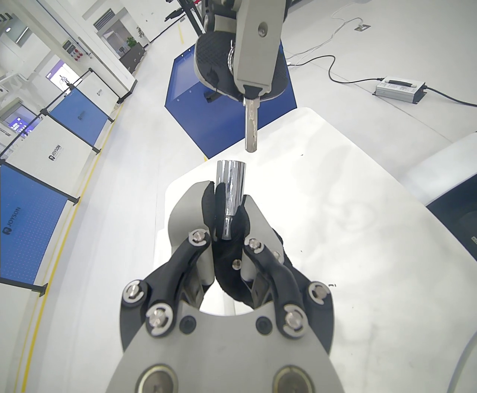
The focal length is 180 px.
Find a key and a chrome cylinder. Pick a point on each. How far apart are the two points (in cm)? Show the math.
Key: at (250, 122), depth: about 10.8 cm
Chrome cylinder: at (230, 184), depth: about 10.9 cm
Offset in the image plane: about 4.0 cm
Depth offset = 10.9 - 10.8 = 0.1 cm
Straight-line distance = sqrt(offset in the image plane^2 + depth offset^2) = sqrt(4.0^2 + 0.1^2) = 4.0 cm
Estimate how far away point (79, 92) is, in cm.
394.7
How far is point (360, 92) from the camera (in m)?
1.280
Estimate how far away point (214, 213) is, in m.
0.111
